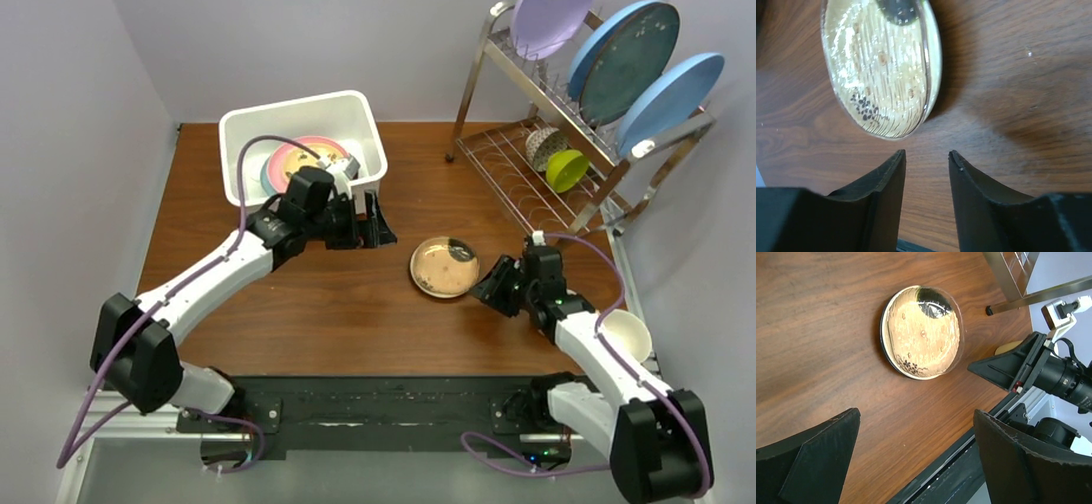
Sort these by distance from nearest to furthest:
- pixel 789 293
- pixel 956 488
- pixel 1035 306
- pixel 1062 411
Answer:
pixel 789 293, pixel 956 488, pixel 1035 306, pixel 1062 411

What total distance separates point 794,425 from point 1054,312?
1.292 feet

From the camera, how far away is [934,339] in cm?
36.3

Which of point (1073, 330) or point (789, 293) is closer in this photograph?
point (789, 293)

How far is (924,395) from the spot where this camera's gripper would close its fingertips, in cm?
22.8

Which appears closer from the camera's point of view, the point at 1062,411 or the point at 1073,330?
the point at 1073,330

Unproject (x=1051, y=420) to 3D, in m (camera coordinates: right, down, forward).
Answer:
(0.273, 0.091, 0.447)

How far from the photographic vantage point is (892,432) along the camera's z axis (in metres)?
0.341

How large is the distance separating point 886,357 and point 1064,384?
27.1 centimetres

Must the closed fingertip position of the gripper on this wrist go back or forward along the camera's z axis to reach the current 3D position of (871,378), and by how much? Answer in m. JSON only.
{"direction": "forward", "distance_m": 0.164}

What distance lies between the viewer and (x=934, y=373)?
0.357 metres

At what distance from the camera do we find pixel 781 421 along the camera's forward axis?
0.809ft

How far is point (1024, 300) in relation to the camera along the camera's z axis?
1.314ft

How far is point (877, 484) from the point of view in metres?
0.330

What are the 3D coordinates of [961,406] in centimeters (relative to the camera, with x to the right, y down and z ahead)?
(7.2, 5.6, 43.9)

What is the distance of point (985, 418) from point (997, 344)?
1.379 feet

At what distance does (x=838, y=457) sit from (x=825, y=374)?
0.190 meters

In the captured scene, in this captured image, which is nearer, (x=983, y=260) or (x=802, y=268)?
(x=802, y=268)

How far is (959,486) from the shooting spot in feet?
1.459

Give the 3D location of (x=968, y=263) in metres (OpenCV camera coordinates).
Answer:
(0.085, -0.241, 0.423)

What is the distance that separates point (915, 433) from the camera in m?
0.370

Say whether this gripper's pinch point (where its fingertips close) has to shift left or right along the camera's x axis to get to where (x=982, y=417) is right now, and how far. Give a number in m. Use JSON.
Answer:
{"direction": "right", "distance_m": 0.042}

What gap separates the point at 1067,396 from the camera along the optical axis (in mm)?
311

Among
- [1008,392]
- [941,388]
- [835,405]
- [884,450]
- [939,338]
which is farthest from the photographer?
[1008,392]

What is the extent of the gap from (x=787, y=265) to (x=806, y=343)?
0.091 meters

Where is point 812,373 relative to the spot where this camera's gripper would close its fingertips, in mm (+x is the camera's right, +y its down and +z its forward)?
(-141, -32, 115)

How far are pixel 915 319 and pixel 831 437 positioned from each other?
0.271 m
